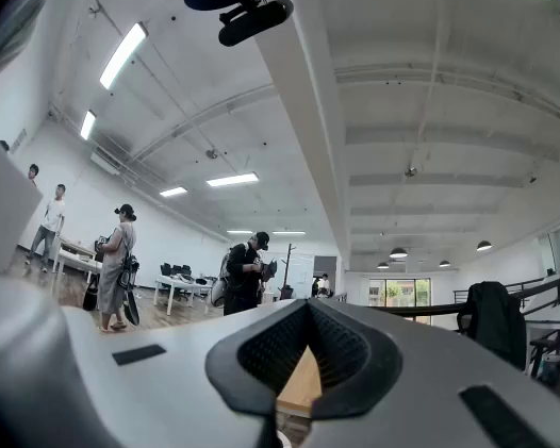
In camera coordinates, pixel (x=232, y=123) has a depth of 2.7 metres.
The distance of pixel (x=390, y=214) from pixel (x=194, y=179) is about 6.1 metres.
Of pixel (x=394, y=199) and pixel (x=194, y=179), nearest the camera position is pixel (x=394, y=199).
